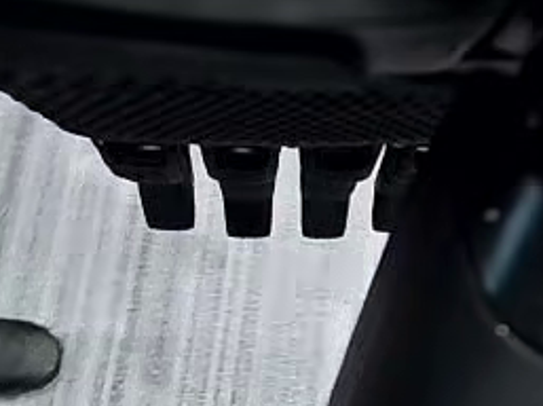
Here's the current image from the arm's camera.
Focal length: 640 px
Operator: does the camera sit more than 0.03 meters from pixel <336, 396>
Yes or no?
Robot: Yes
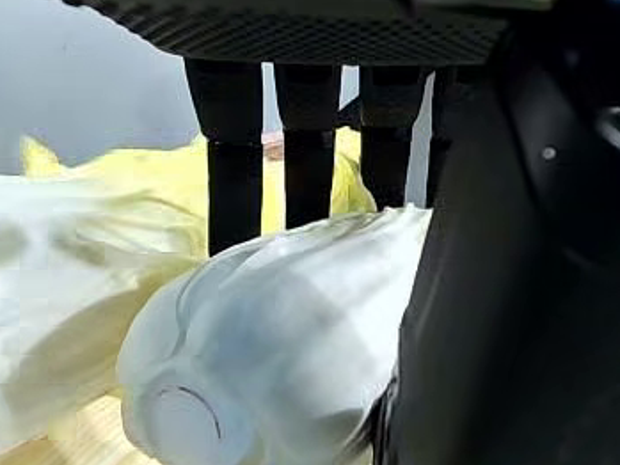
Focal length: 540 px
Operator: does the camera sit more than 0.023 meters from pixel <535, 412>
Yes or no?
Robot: Yes
